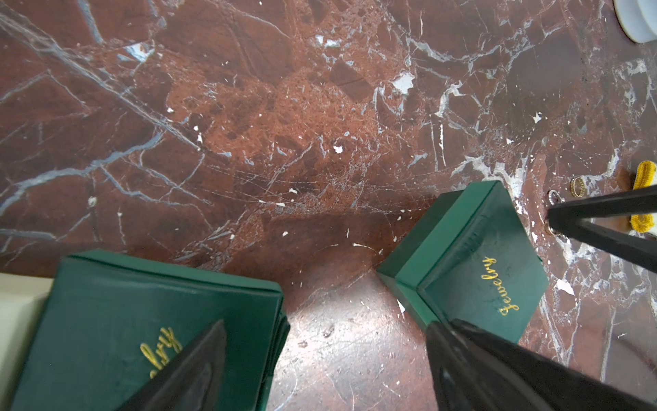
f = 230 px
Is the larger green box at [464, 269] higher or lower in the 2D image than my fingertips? higher
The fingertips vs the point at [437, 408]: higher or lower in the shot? higher
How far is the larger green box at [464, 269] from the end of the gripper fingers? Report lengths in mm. 82
